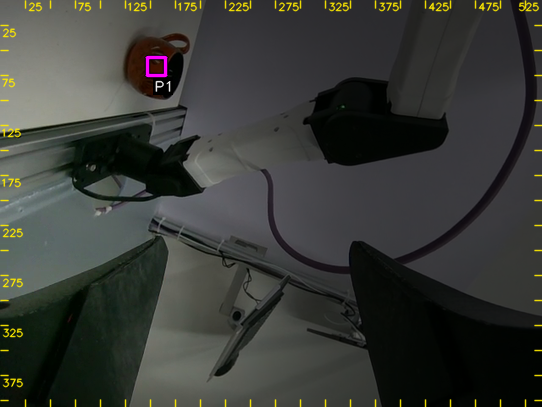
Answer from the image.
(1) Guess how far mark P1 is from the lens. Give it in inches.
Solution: 17.4 inches
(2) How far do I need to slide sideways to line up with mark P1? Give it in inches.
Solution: left 5.9 inches
